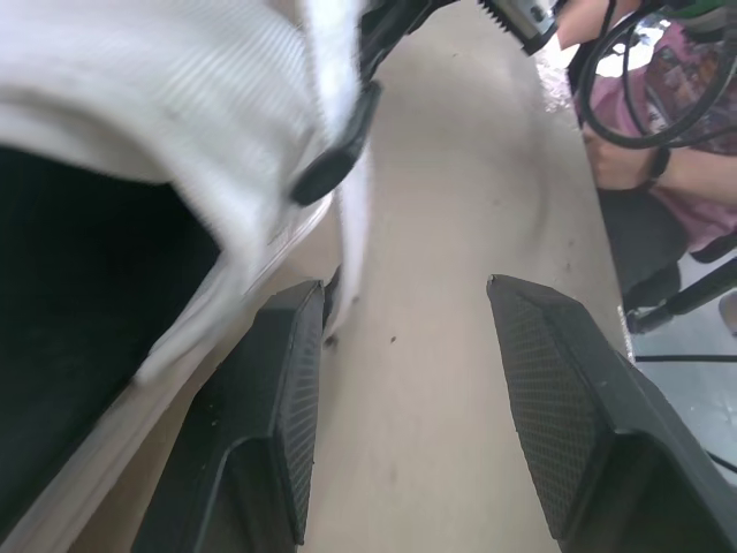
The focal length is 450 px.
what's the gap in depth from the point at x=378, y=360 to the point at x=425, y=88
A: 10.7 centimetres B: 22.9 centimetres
A: 10.7 centimetres
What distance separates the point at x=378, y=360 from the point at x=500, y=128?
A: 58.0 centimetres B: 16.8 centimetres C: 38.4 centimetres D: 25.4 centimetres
B: 16.8 centimetres
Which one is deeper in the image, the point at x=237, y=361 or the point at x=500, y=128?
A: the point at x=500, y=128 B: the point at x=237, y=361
A: the point at x=500, y=128
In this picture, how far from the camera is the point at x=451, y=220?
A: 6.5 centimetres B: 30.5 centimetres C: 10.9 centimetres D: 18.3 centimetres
D: 18.3 centimetres
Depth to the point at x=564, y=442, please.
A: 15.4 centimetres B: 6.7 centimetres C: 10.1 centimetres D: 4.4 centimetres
B: 6.7 centimetres
